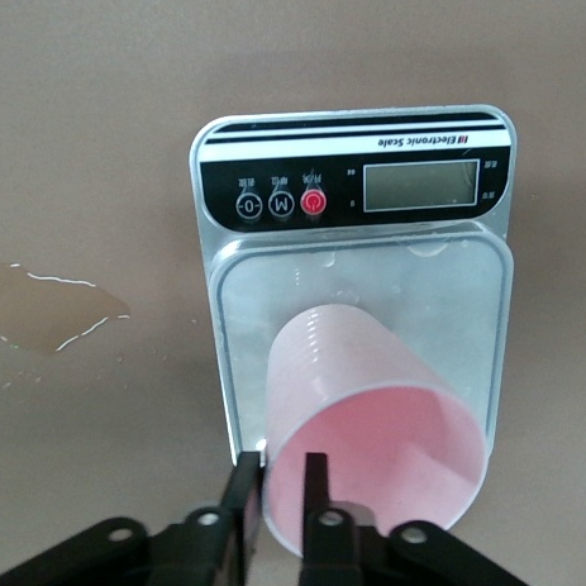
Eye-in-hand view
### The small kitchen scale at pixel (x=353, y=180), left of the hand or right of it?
right

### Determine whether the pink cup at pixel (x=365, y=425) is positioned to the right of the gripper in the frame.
yes

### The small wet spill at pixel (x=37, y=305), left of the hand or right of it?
left

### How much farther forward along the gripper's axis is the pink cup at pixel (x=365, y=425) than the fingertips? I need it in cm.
about 4.5 centimetres

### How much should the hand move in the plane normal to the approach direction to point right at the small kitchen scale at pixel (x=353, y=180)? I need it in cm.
2.9 centimetres right and 11.0 centimetres up

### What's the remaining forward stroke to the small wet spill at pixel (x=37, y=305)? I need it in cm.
about 9.3 centimetres

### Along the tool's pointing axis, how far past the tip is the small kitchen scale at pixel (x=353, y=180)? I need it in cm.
about 6.9 centimetres

